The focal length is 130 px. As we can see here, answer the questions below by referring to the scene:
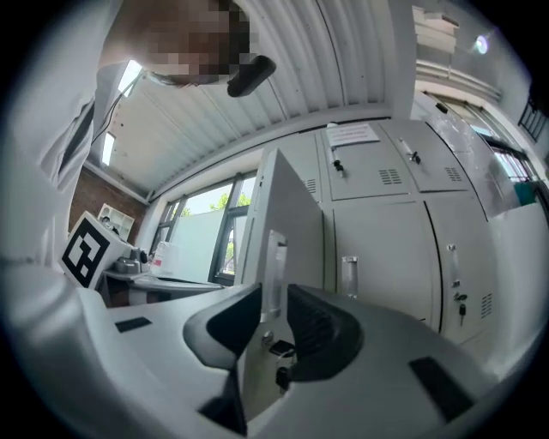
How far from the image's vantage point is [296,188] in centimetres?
22.9

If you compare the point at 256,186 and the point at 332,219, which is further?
the point at 256,186

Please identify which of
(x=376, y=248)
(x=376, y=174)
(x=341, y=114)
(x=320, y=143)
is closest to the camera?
(x=376, y=248)

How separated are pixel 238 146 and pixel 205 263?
1.662 meters

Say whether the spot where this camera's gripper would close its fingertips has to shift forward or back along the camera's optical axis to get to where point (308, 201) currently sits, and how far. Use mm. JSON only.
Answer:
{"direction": "forward", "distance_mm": 167}

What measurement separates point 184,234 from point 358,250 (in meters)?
2.552

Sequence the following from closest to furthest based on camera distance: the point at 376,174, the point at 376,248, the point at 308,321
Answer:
the point at 308,321
the point at 376,248
the point at 376,174

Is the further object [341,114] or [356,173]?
[341,114]

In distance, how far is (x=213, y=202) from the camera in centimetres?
205.3

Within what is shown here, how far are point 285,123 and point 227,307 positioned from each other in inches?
73.71

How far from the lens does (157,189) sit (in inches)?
110.36

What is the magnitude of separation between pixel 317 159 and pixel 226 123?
5.638 feet

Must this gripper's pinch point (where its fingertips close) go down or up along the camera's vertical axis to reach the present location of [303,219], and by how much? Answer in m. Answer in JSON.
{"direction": "up", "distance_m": 0.051}

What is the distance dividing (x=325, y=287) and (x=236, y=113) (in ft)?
6.597

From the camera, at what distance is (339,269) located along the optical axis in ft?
0.978

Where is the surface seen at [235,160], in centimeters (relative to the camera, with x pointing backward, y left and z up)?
(-174.7, 59.5, 84.9)

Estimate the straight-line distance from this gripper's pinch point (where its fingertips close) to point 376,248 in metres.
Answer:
0.315

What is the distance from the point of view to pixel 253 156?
1676mm

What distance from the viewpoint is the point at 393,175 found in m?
0.327

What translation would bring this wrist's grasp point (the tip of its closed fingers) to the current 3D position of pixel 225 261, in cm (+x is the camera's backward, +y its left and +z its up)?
(-136.9, 61.6, -47.4)

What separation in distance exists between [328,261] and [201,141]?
2381 millimetres

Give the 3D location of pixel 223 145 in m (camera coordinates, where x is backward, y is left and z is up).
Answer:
(-1.830, 0.848, 1.183)

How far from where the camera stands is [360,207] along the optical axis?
0.339m

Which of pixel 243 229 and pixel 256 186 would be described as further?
pixel 243 229

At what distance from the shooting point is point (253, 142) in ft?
5.197

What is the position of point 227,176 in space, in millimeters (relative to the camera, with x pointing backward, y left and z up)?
(-2047, 818, 721)

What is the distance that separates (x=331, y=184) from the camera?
1.352ft
